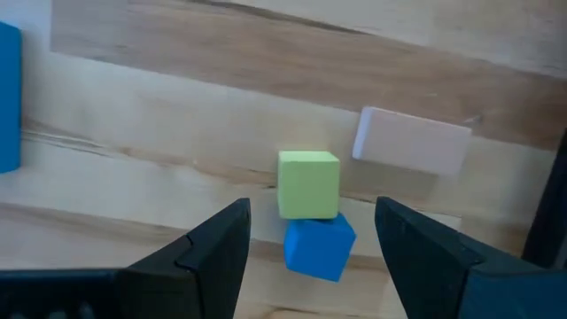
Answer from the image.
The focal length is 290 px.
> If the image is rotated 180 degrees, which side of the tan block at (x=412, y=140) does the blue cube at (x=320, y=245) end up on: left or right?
Right
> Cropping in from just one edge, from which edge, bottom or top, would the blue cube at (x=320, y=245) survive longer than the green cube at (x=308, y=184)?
Top
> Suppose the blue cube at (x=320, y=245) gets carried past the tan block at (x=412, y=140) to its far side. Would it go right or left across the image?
Right
